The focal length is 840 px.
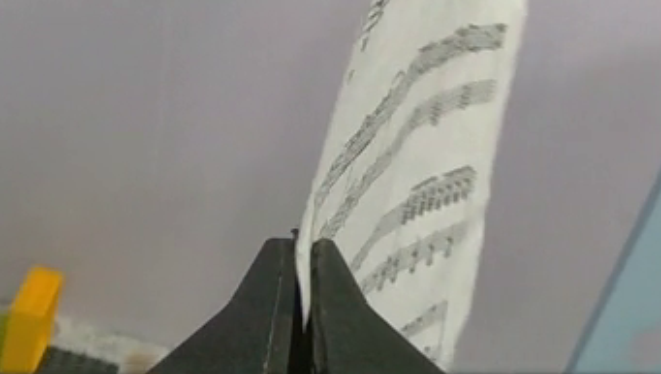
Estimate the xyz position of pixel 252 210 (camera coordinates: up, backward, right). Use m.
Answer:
(-0.023, -0.855, -0.080)

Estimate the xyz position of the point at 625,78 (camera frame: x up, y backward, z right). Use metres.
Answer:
(0.103, -0.784, 0.278)

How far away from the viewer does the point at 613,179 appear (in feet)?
2.764

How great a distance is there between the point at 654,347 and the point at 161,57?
1.815 ft

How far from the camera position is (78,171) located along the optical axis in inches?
32.66

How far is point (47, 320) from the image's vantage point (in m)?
0.802

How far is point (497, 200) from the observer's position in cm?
85.5

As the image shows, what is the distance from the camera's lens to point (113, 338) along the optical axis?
93.9 centimetres

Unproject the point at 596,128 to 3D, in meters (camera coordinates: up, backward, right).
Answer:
(0.057, -0.812, 0.258)

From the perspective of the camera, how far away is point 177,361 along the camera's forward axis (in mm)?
89

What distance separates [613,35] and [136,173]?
1.560ft

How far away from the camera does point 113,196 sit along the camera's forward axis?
0.846 meters

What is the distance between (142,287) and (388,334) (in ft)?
2.784

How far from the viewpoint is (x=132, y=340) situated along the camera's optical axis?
0.945 meters

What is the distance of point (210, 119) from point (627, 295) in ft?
1.796

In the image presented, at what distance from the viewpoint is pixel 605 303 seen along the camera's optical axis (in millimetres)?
308

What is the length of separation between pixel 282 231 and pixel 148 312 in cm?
18.9
